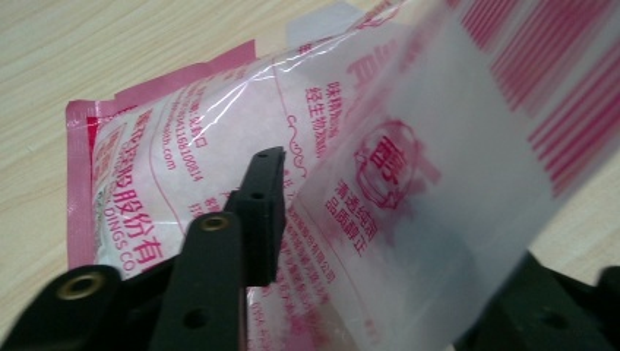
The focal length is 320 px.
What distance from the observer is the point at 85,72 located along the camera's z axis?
18.6 centimetres

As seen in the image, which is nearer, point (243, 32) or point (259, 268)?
point (259, 268)

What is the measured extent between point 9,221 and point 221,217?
15.2cm

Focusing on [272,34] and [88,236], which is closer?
[88,236]

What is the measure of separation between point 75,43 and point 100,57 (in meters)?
0.025

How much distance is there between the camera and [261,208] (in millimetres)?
76

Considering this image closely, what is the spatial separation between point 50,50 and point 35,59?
0.010 m

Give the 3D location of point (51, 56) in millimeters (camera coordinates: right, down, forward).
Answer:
(-161, -74, 196)

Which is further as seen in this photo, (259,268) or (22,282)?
(22,282)

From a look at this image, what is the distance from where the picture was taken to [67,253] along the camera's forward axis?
14.5cm

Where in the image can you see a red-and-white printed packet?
(218, 154)

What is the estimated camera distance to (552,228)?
0.120 meters

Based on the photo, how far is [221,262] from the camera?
0.060m

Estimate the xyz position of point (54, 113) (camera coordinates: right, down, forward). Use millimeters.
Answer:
(-144, -35, 178)

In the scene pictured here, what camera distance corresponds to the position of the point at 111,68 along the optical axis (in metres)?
0.185

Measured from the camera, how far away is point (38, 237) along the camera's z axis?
0.492ft

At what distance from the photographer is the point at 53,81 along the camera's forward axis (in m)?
0.187

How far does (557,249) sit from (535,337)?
0.300ft
